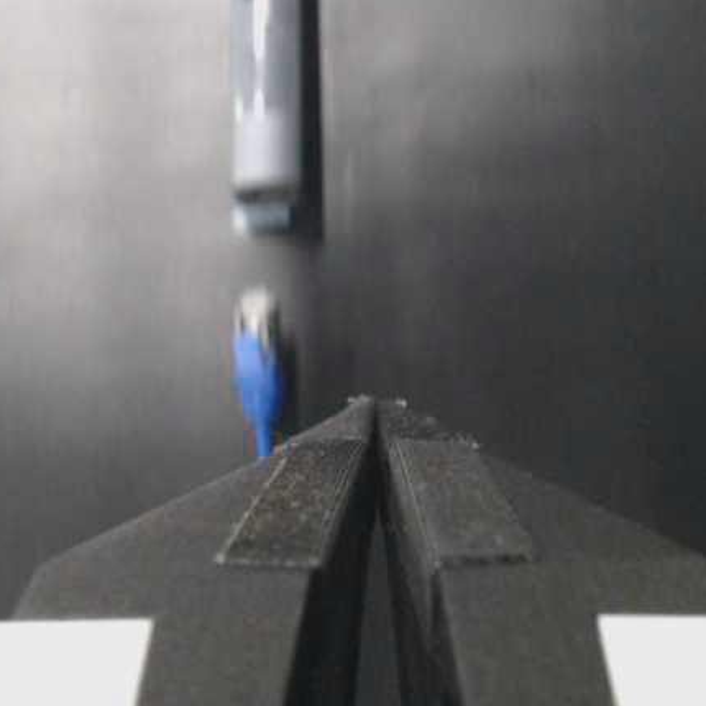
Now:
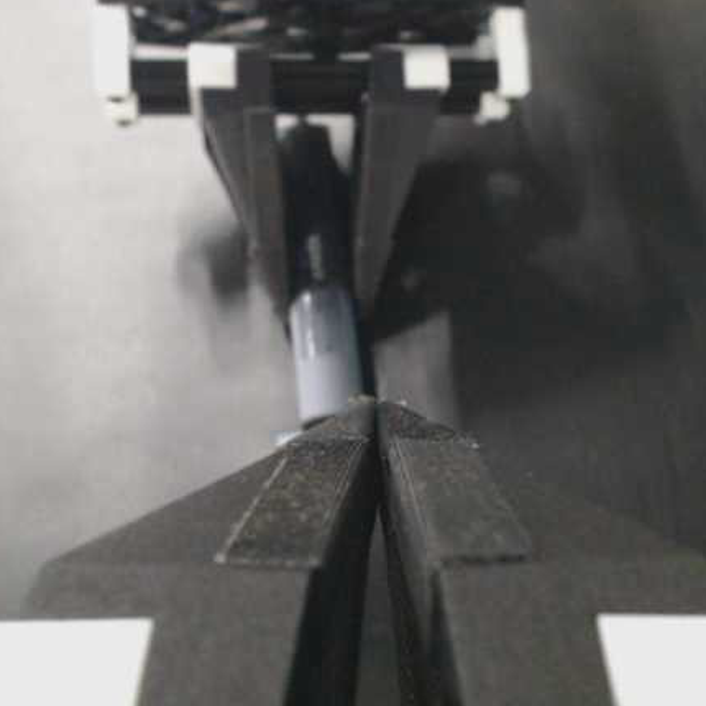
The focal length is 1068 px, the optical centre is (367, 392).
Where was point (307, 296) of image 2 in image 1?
moved
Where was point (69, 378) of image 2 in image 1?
[1, 141]
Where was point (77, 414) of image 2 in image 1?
[11, 183]
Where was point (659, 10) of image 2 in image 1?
out of view
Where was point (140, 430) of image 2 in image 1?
[81, 206]
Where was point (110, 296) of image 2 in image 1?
[46, 48]
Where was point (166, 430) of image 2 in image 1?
[110, 207]
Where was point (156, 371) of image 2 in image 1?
[99, 139]
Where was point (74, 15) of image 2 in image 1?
out of view
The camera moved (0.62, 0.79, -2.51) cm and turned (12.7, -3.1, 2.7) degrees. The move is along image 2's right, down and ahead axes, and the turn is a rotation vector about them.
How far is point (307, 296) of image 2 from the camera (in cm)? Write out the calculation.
In image 1: it moved, so can't triangulate
Estimated depth ≈ 34.7 cm
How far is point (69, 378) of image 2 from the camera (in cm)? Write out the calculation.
In image 1: (1, 141)
Lens distortion: small
Corrected for the turn = (1, 141) rotated by (-12.7, 3.1, -2.7) degrees = (67, 400)
Shift in y = 400 - 378 = 22 px
Pixels from centre = 400 - 392 = 8 px
Depth = (focal length * move down - pixels from centre * move ahead) / shift = (1068 * 0.79 - 8 * (-2.51)) / 22 = (843.72 - (-20.08)) / 22 = 863.8 / 22 = 39.3 cm
